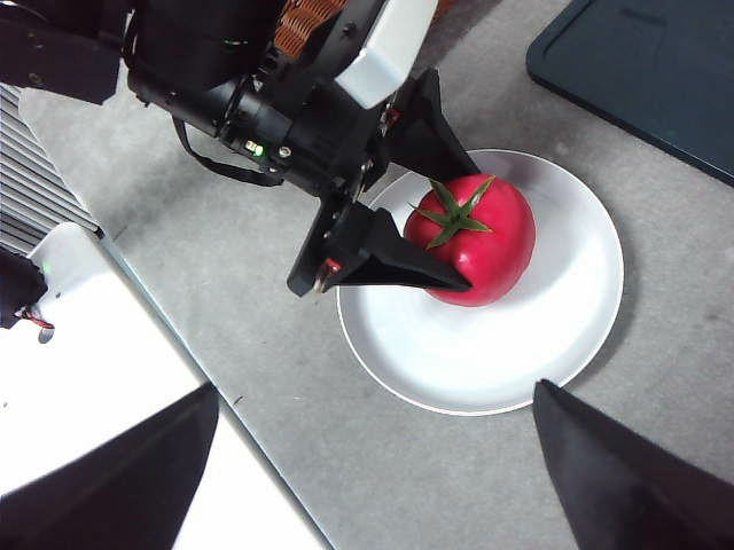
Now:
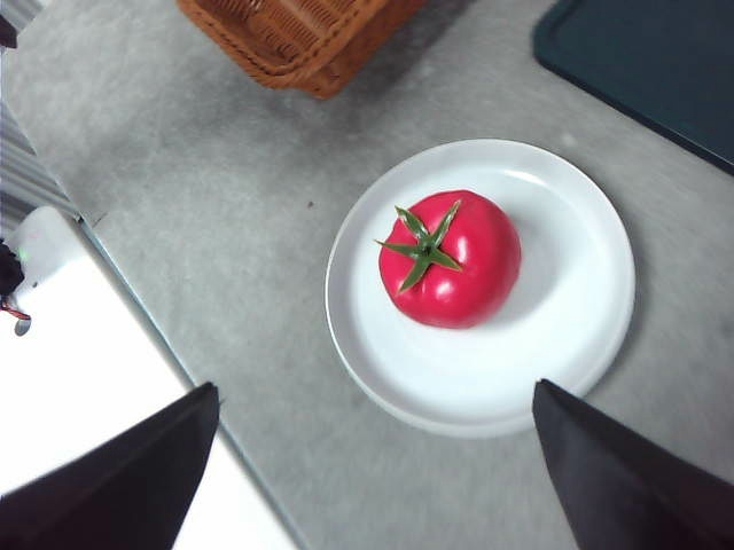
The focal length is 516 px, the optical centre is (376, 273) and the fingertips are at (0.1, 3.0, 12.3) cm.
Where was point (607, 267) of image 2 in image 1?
[601, 261]
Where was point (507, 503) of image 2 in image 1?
[511, 483]
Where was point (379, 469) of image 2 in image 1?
[390, 454]
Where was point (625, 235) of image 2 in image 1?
[616, 232]
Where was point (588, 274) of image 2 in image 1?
[585, 268]
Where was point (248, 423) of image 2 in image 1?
[264, 417]
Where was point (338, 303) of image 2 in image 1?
[349, 298]
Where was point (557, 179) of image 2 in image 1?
[554, 184]
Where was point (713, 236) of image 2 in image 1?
[698, 232]
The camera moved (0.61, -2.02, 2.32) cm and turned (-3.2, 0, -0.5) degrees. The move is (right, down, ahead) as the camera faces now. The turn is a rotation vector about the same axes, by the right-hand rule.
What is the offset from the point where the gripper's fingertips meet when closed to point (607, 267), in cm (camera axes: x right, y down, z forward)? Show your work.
In image 1: (601, 261)
Lens distortion: small
Without the rotation = (601, 261) rotated by (3.2, 0, 0.5) degrees = (602, 234)
Disparity in y = 234 - 267 = -33 px
Pixels from centre = 234 - 273 = -39 px
Depth = (focal length * move down - pixels from centre * move ahead) / disparity = (516 * (-2.02) - (-39) * 2.32) / (-33) = (-1042.32 - (-90.48)) / (-33) = -951.84 / (-33) = 28.8 cm
Right of the camera = (x - centre x) * depth / focal length = (607 - 376) * 28.8 / 516 = 12.9 cm
Down from the camera = (y - centre y) * depth / focal length = (267 - 273) * 28.8 / 516 = -0.3 cm
Offset = (right, down, depth) - fingertips = (12.9, -0.3, 28.8) - (0.1, 3.0, 12.3) = (12.8, -3.3, 16.5) cm
Between the fingers? no
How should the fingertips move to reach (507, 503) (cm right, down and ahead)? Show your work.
In image 1: (511, 483)
Lens distortion: small
Without the rotation = (511, 483) rotated by (3.2, 0, 0.5) degrees = (507, 451)
Disparity in y = 451 - 503 = -52 px
Pixels from centre = 451 - 273 = 178 px
Depth = (focal length * move down - pixels from centre * move ahead) / disparity = (516 * (-2.02) - 178 * 2.32) / (-52) = (-1042.32 - 412.96) / (-52) = -1455.28 / (-52) = 28.0 cm
Right of the camera = (x - centre x) * depth / focal length = (507 - 376) * 28.0 / 516 = 7.1 cm
Down from the camera = (y - centre y) * depth / focal length = (503 - 273) * 28.0 / 516 = 12.5 cm
Offset = (right, down, depth) - fingertips = (7.1, 12.5, 28.0) - (0.1, 3.0, 12.3) = (7.0, 9.5, 15.7) cm
Between the fingers? no
